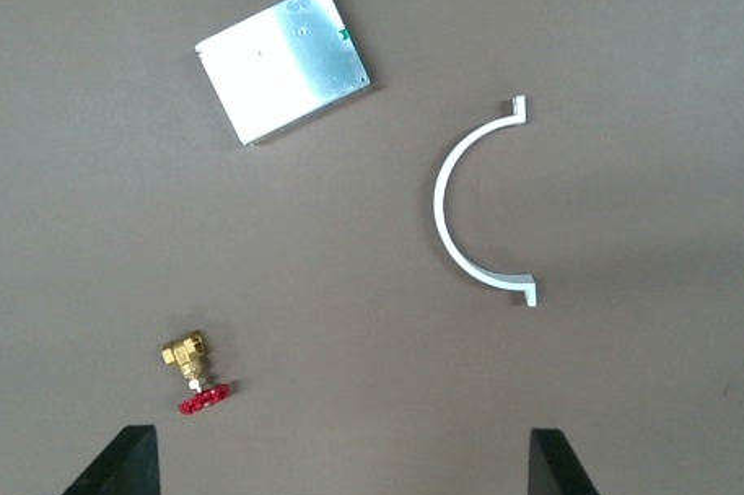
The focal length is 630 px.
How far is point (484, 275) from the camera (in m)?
0.603
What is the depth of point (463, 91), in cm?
60.5
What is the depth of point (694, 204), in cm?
61.5
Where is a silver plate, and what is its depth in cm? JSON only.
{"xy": [285, 62], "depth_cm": 56.7}
